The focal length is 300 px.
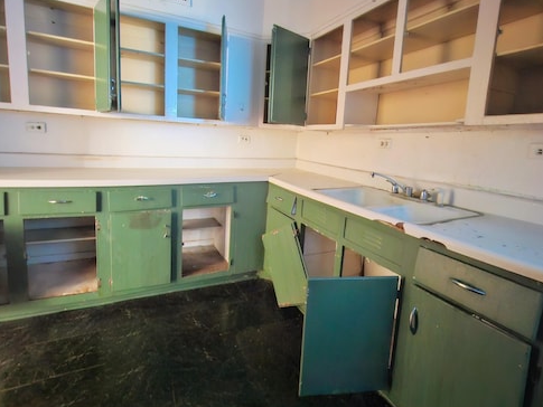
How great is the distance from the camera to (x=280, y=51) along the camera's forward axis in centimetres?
248

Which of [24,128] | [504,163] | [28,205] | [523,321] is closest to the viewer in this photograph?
[523,321]

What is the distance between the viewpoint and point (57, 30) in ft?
7.35

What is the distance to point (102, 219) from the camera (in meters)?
2.10

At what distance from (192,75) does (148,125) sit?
619 mm

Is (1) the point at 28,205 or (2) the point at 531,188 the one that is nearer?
(2) the point at 531,188

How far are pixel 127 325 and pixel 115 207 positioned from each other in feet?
2.62

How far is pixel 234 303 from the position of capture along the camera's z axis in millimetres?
2404

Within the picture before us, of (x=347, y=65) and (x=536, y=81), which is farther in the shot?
(x=347, y=65)

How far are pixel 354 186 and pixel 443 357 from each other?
131cm

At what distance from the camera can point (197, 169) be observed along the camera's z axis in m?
2.86

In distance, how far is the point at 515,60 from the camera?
1.39 metres

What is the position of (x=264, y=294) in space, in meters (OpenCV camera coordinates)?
(-0.06, 0.74, 2.56)

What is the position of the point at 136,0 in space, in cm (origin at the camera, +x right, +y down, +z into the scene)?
(-110, -165, 234)

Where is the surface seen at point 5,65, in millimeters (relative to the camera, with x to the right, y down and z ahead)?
(-1814, -943, 1967)

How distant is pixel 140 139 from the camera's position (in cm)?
265

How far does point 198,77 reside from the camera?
2771 millimetres

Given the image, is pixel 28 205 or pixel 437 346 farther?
pixel 28 205

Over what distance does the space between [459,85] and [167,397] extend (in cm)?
232

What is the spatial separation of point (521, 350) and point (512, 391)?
5.7 inches

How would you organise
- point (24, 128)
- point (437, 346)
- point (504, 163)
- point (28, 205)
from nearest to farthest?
point (437, 346)
point (504, 163)
point (28, 205)
point (24, 128)

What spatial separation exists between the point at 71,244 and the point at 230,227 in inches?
53.3

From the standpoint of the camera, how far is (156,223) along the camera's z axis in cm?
224
